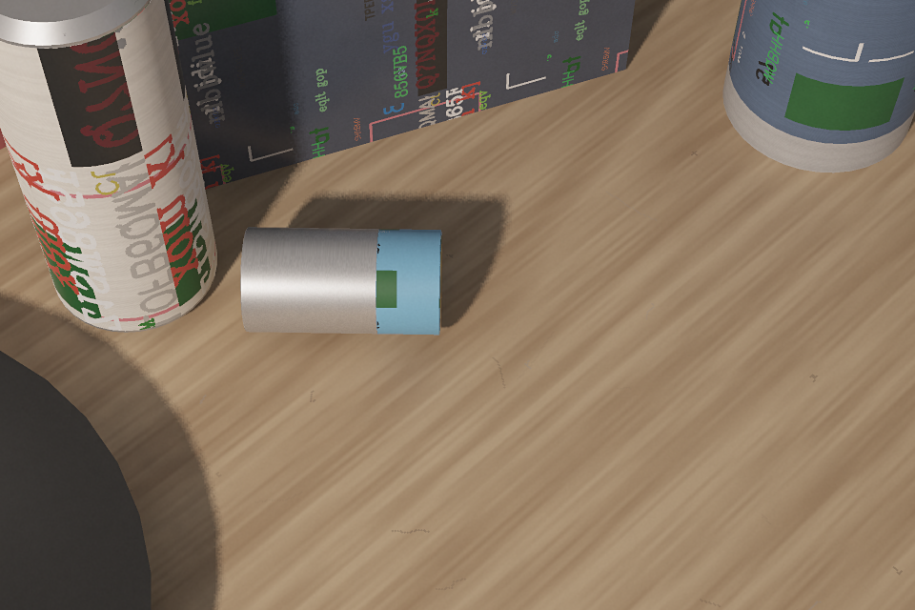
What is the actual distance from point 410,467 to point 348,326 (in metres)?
0.048

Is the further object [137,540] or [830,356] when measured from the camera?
[830,356]

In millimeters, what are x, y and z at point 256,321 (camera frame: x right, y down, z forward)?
(-62, 5, 477)

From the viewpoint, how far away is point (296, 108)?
51.4 cm

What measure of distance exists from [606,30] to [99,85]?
0.674ft

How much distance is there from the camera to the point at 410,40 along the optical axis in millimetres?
510

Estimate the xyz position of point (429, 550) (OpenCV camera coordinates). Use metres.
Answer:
(-0.008, 0.071, 0.451)

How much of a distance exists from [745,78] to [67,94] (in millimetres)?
237

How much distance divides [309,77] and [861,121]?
18.3 centimetres

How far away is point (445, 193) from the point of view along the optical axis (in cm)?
52.9

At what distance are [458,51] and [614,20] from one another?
5.8cm

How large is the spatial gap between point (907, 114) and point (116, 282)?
0.269 meters

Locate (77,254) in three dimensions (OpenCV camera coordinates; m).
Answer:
(-0.112, -0.015, 0.459)

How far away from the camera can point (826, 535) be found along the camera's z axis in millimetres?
455

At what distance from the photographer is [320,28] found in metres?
0.490

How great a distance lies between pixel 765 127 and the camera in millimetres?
531

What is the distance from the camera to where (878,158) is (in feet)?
1.763

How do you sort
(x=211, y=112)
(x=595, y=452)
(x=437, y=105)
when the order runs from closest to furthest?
1. (x=595, y=452)
2. (x=211, y=112)
3. (x=437, y=105)

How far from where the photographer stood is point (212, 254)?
49.5cm

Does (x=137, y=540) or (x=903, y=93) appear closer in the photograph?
(x=137, y=540)

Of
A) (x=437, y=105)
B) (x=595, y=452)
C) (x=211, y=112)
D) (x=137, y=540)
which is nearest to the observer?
(x=137, y=540)

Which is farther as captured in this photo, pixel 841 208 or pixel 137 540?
pixel 841 208

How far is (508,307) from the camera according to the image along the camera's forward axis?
0.502m
